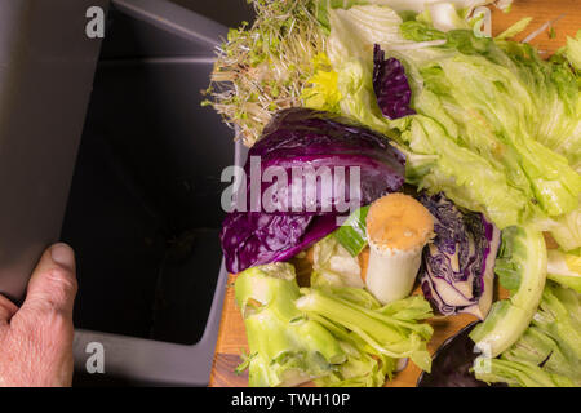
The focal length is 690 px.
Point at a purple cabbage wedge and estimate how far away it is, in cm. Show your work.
Location: (311, 207)
Edges: (224, 253), (371, 130)
Span in the image = sqrt((371 - 224)**2 + (253 - 130)**2) = 192 px
Physical span ~ 13.2 cm
Distance = focal length * physical span / span in the image = 690 * 13.2 / 192 = 47.4 cm
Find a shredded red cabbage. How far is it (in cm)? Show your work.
Location: (458, 258)
Edges: (447, 198), (464, 311)
Span in the image = sqrt((464 - 447)**2 + (311 - 198)**2) = 114 px
Physical span ~ 7.9 cm
Distance = focal length * physical span / span in the image = 690 * 7.9 / 114 = 47.8 cm
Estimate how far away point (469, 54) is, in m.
0.492
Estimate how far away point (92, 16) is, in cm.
55.3
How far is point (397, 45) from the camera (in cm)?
52.0
